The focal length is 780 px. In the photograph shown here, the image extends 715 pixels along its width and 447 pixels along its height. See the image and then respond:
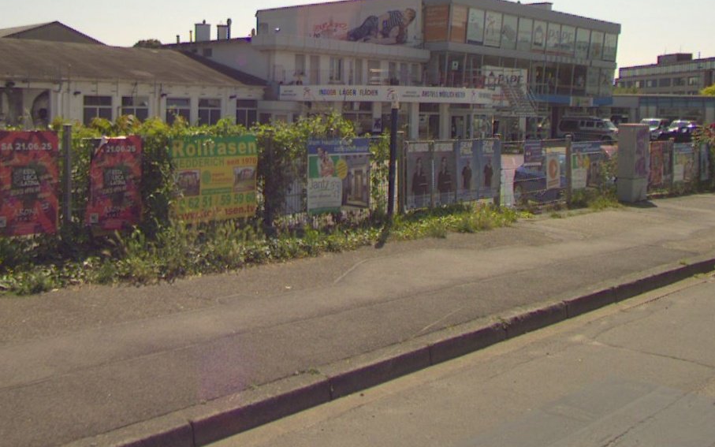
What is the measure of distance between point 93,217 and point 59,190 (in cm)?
43

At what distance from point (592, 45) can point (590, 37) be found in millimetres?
873

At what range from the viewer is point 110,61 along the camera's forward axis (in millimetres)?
40579

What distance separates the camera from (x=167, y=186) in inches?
279

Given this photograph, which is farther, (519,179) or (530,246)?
(519,179)

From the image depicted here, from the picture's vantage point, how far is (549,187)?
44.8 ft

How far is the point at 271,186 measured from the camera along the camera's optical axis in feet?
27.5

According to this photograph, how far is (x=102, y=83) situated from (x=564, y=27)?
46.0 metres

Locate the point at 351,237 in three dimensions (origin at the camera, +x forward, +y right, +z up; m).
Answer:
(8.63, -0.09, -0.14)

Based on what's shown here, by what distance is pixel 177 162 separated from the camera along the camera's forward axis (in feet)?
24.2

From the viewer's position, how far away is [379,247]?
8.48 m

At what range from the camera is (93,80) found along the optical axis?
36.0m

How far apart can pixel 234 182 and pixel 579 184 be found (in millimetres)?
8350

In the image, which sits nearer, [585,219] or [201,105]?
[585,219]

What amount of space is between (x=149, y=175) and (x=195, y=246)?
863mm

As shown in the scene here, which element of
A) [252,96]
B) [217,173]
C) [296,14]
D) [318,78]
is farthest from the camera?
[296,14]

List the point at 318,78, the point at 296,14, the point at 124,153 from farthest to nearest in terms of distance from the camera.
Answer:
the point at 296,14 → the point at 318,78 → the point at 124,153

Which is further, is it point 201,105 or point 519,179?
point 201,105

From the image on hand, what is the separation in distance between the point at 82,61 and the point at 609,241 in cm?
3448

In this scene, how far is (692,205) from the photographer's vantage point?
1525cm

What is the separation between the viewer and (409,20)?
58137mm

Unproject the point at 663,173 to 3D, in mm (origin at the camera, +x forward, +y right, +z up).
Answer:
(17628, 6232, 1071)

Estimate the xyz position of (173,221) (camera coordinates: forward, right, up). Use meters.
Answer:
(6.71, -1.59, 0.00)
